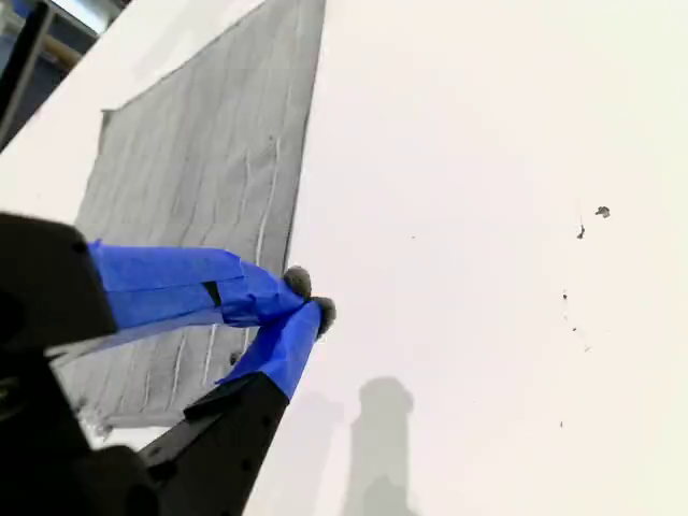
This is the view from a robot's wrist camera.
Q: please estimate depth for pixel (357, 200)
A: ~229 millimetres
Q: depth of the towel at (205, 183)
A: ~329 millimetres
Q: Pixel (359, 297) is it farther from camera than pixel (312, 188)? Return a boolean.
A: false
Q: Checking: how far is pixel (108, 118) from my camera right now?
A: ~527 millimetres
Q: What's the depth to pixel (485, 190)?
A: ~188 millimetres
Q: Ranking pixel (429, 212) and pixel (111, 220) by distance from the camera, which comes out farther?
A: pixel (111, 220)
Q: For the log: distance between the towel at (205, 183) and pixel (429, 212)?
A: ~185 millimetres
